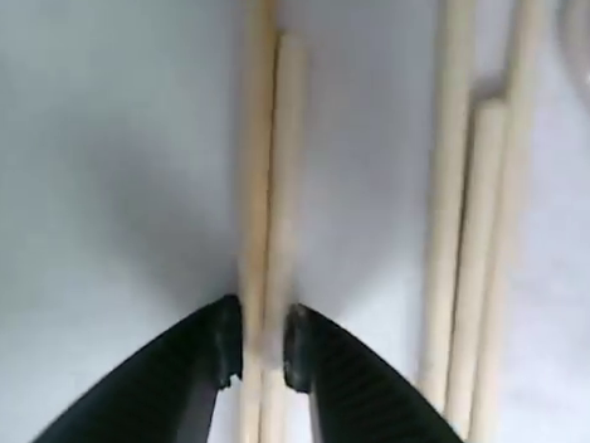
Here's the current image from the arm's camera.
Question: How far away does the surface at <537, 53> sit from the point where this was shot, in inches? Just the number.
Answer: 4.8

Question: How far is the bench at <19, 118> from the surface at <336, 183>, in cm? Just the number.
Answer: 7.1

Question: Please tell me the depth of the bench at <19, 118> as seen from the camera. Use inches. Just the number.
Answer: 4.8

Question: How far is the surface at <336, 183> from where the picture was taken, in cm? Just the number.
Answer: 13.2

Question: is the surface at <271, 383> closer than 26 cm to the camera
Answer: Yes

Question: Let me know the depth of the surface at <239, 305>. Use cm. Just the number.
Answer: 13.4

